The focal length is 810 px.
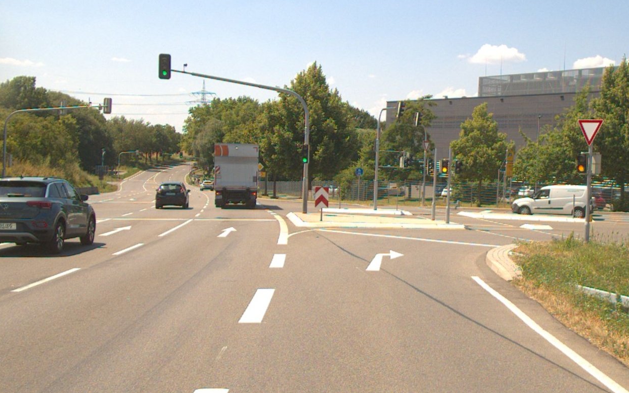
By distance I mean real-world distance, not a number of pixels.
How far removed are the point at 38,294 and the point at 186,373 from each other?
5.21 m

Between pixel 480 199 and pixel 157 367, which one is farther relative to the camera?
pixel 480 199

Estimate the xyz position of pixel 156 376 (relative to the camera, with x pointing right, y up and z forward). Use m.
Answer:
(-1.25, -1.37, 6.61)

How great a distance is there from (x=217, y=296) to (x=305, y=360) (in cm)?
418

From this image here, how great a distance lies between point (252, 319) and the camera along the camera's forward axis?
9292mm

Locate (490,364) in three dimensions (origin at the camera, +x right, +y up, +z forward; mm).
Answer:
(1533, -1394, 6981)

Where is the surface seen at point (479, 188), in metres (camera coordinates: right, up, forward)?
(12.73, 0.54, 62.07)

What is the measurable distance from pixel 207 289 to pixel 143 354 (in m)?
4.51

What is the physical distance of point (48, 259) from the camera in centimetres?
1620

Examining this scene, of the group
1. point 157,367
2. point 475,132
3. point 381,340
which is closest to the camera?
point 157,367

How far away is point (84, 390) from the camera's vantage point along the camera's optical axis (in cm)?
611

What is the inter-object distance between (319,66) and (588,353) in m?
65.5

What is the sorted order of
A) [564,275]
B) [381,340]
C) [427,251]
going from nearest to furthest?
[381,340] < [564,275] < [427,251]

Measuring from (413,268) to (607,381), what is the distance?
349 inches

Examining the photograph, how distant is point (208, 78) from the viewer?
1458 inches

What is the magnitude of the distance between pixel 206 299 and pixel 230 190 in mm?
36423

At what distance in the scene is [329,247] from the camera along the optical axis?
19.7 m

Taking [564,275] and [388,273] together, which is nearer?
[564,275]

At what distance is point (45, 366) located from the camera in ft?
22.7

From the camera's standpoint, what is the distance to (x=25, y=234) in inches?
637

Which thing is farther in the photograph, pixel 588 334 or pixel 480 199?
pixel 480 199

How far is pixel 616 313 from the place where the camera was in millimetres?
8678

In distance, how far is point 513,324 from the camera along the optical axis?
8976 mm
